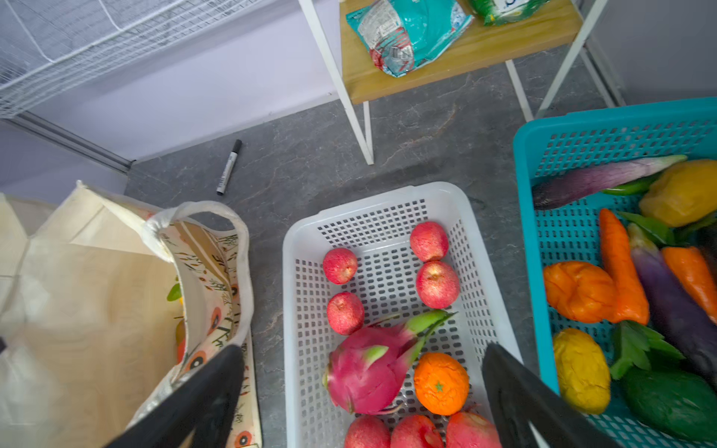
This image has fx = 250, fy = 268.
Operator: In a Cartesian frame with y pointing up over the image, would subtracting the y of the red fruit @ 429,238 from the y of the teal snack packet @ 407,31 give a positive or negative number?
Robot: positive
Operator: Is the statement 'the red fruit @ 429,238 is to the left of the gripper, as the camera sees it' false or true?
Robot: false
